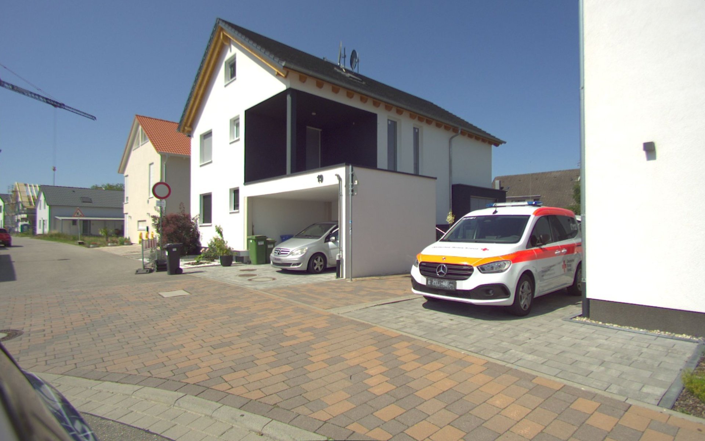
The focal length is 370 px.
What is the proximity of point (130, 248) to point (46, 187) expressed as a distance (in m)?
45.6

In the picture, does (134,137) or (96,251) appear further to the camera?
(134,137)

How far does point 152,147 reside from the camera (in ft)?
78.2

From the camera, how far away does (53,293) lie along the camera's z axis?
811 cm

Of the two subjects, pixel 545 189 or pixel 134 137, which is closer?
pixel 134 137

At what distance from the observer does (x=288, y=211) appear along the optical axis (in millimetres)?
15742

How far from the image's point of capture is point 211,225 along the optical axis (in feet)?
55.1

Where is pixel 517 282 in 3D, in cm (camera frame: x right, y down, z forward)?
(246, 88, 528)

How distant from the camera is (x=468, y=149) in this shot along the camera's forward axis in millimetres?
19735

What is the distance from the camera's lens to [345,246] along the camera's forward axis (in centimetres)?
991

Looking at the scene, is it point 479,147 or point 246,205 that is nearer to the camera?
point 246,205

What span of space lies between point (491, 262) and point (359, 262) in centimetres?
523

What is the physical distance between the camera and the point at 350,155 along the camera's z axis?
16100 mm

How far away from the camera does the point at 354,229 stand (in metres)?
9.92

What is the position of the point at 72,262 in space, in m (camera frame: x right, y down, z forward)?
(-12.33, 1.90, 16.46)

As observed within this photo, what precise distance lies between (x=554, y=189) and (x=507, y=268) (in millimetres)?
52431

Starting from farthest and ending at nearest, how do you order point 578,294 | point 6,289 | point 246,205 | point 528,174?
point 528,174
point 246,205
point 6,289
point 578,294

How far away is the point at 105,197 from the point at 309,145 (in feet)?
196

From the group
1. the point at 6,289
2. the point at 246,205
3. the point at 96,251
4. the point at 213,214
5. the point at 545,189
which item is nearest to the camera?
the point at 6,289

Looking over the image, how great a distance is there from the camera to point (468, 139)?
1974 cm

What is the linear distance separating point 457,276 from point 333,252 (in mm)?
5858

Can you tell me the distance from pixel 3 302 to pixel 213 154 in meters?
10.5

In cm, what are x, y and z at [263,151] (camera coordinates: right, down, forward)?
(-341, -270, 1496)
